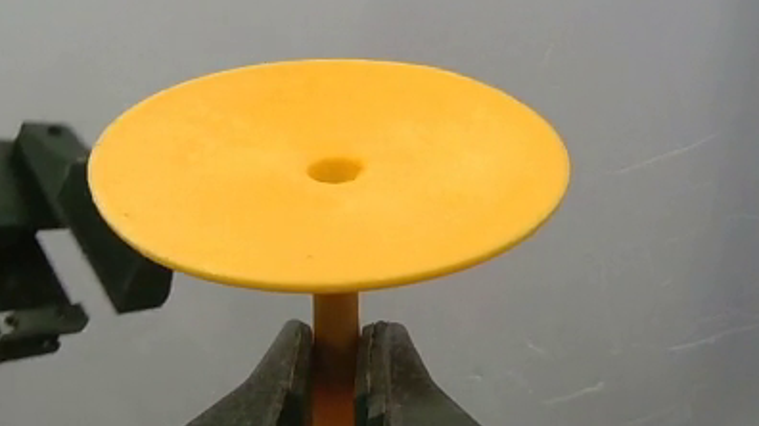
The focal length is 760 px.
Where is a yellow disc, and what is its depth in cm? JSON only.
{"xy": [313, 175], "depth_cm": 12.3}
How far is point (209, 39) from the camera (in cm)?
59.4
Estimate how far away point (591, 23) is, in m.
0.629
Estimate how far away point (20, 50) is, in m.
0.579
